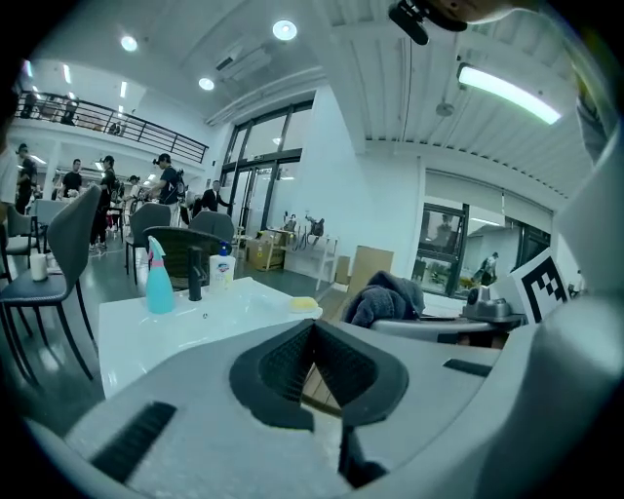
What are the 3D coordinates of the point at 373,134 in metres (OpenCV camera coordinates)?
(1.077, -1.946, 2.058)

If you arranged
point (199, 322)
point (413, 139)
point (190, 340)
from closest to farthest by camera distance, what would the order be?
point (190, 340) < point (199, 322) < point (413, 139)

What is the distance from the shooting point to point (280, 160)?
3.331 meters

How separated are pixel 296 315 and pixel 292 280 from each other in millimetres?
1816

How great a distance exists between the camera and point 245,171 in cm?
384.6

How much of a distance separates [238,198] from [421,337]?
183.97 inches

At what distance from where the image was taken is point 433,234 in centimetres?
214.3

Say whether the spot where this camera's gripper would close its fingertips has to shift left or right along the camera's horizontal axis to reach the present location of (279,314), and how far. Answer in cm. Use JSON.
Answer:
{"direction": "left", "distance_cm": 11.4}

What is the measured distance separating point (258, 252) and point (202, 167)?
4581 millimetres

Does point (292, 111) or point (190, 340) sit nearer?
point (190, 340)

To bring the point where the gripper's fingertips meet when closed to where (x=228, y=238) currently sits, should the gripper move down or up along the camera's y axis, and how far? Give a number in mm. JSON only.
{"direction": "up", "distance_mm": 146}

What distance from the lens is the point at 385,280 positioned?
0.539 feet

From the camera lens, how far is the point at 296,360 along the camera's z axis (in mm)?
81

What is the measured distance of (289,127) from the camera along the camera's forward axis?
326.7 cm

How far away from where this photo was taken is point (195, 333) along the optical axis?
0.910 feet

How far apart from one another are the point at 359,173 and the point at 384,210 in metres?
0.786

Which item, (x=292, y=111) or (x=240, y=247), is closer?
(x=240, y=247)

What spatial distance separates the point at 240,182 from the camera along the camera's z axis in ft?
12.853

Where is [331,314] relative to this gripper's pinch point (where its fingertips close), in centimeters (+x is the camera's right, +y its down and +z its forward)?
(23.3, 72.3, 150.6)

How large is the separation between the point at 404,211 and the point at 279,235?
2.184m

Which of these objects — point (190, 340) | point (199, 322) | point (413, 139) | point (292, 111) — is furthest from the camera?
point (292, 111)

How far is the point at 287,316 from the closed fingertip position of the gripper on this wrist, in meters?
0.399

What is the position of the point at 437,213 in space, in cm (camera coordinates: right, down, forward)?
(222.0, -59.7, 209.9)

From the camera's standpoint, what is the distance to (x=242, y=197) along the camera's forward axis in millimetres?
3855

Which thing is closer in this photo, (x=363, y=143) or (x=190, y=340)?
(x=190, y=340)

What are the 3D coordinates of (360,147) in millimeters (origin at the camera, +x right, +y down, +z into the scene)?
(856, -1755, 2218)

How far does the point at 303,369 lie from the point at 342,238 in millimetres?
2490
